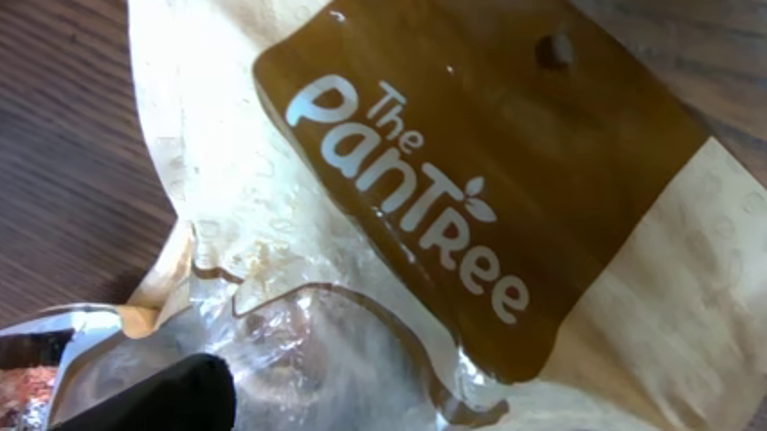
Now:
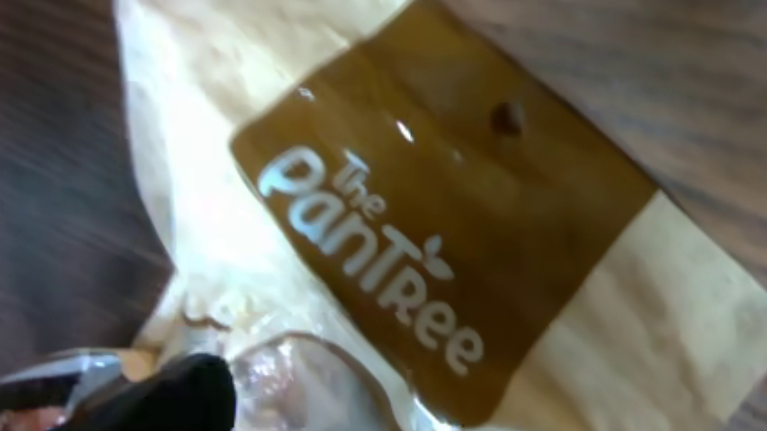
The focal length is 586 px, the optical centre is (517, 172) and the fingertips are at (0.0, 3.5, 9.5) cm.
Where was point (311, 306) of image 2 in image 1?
[337, 253]
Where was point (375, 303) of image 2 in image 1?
[416, 245]
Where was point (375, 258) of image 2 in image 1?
[414, 197]
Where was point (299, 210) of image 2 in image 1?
[331, 142]
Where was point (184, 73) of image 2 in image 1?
out of view
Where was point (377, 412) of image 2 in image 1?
[412, 365]
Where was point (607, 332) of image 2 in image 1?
[657, 283]
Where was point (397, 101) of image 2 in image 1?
[435, 29]
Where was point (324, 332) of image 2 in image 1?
[351, 281]
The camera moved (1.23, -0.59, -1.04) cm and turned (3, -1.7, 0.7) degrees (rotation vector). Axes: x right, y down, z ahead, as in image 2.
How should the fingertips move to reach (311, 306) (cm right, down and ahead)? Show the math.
Match in image 1: (337, 253)
Lens distortion: small
Corrected for the turn = (337, 253) rotated by (-3, 1.7, -0.7) degrees = (356, 286)
Disparity in x = 356 - 311 = 45 px
Pixels from centre = 356 - 517 = -161 px
Depth = (focal length × move right - pixels from centre × move ahead) / disparity = (586 × 1.23 - (-161) × (-1.04)) / 45 = (720.78 - 167.44) / 45 = 553.34 / 45 = 12.3 cm
Right of the camera = (x - centre x) × depth / focal length = (311 - 517) × 12.3 / 586 = -4.3 cm
Down from the camera = (y - centre y) × depth / focal length = (306 - 172) × 12.3 / 586 = 2.8 cm
Offset = (right, down, depth) - fingertips = (-4.3, 2.8, 12.3) - (0.0, 3.5, 9.5) = (-4.3, -0.7, 2.8) cm
Would the fingertips close on that exact spot? no
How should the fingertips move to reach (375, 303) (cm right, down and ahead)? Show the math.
Match in image 1: (416, 245)
Lens distortion: small
Corrected for the turn = (416, 245) rotated by (-3, 1.7, -0.7) degrees = (434, 277)
Disparity in x = 434 - 375 = 59 px
Pixels from centre = 434 - 517 = -83 px
Depth = (focal length × move right - pixels from centre × move ahead) / disparity = (586 × 1.23 - (-83) × (-1.04)) / 59 = (720.78 - 86.32) / 59 = 634.46 / 59 = 10.8 cm
Right of the camera = (x - centre x) × depth / focal length = (375 - 517) × 10.8 / 586 = -2.6 cm
Down from the camera = (y - centre y) × depth / focal length = (303 - 172) × 10.8 / 586 = 2.4 cm
Offset = (right, down, depth) - fingertips = (-2.6, 2.4, 10.8) - (0.0, 3.5, 9.5) = (-2.6, -1.1, 1.3) cm
Would the fingertips close on that exact spot? no
